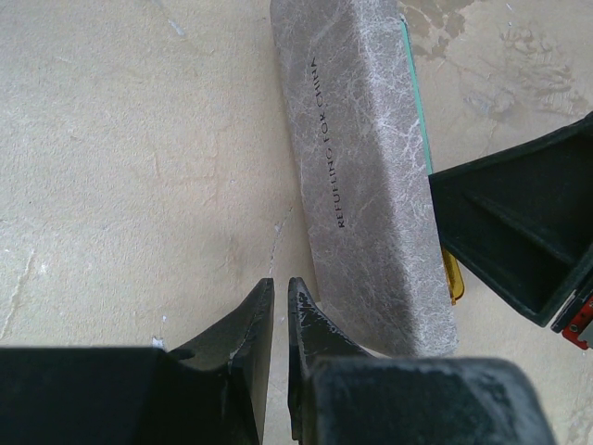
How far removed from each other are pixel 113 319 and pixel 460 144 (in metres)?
0.221

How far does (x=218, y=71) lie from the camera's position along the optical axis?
17.9cm

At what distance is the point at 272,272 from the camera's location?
183mm

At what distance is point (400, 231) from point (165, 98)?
127 mm

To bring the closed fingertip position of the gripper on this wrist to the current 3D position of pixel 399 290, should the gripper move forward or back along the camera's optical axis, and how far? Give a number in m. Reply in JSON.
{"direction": "back", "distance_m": 0.031}

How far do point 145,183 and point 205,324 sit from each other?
2.80 inches

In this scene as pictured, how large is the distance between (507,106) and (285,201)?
0.179 metres

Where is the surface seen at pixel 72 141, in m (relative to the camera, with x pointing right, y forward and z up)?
(-0.099, 0.155, 0.037)

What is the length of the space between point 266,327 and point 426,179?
0.228 feet

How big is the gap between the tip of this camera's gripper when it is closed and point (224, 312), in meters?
0.042

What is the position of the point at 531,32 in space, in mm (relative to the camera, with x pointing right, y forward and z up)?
(170, 263, 142)

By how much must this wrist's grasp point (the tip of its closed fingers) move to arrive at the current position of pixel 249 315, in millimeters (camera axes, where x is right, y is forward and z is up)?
(-6, -48, 0)

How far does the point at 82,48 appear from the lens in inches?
6.24

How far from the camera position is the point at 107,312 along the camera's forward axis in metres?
0.155

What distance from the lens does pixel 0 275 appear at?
0.469ft

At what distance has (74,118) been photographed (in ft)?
0.511

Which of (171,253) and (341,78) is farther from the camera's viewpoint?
(171,253)

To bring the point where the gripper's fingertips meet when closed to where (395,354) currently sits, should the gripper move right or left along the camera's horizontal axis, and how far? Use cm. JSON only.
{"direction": "right", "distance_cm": 4.1}

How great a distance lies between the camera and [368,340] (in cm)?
13.8

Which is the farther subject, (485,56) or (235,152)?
(485,56)

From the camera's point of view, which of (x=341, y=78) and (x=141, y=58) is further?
(x=141, y=58)

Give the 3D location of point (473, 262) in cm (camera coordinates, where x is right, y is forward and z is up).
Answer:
(6.8, 14.1, -1.5)

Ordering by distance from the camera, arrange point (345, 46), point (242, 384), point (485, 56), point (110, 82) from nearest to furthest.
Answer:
point (242, 384) → point (345, 46) → point (110, 82) → point (485, 56)

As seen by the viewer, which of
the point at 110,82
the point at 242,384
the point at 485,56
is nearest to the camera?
the point at 242,384

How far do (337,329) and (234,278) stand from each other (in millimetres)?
94

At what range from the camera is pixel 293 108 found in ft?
0.540

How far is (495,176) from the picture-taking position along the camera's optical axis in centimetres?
13.5
